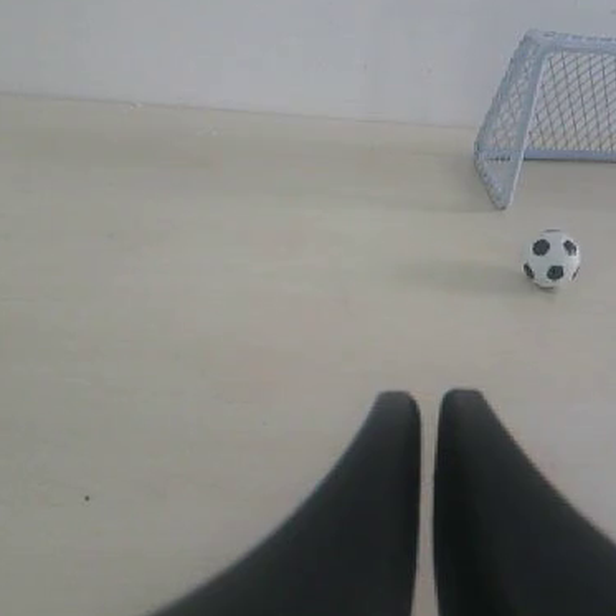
Exercise: find the lateral displacement from the fingertips to the soccer ball. Answer in millimeters. No need to be exact.
73 to the right

With 620 millimetres more along my pointing direction, would I still be short of the soccer ball? Yes or no?
No.

